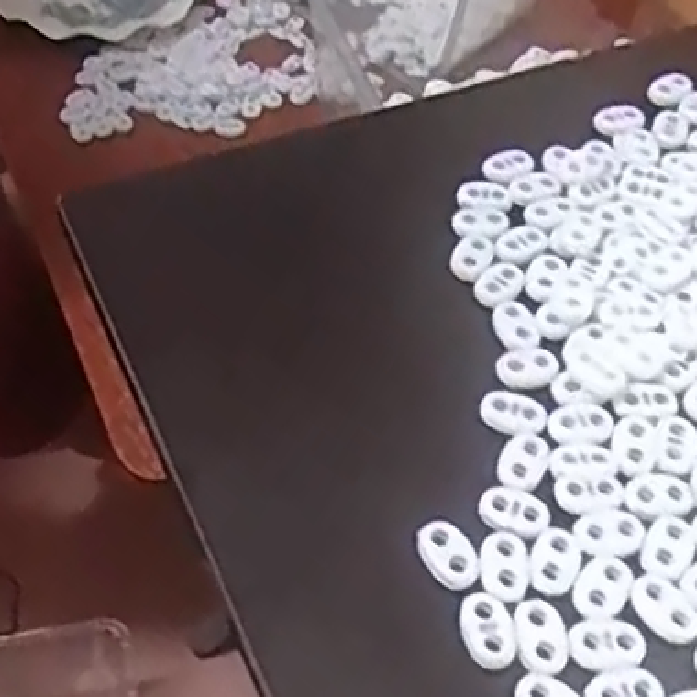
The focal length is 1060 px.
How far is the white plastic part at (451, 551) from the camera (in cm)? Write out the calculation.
Endpoints: (427, 523), (470, 587)
True size ≈ 2.4 cm
Size in pixels = sqrt((470 - 427)^2 + (587 - 523)^2) = 77 px
Distance from the camera = focal length * true size / size in pixels = 1060 * 2.4 / 77 = 33.0 cm
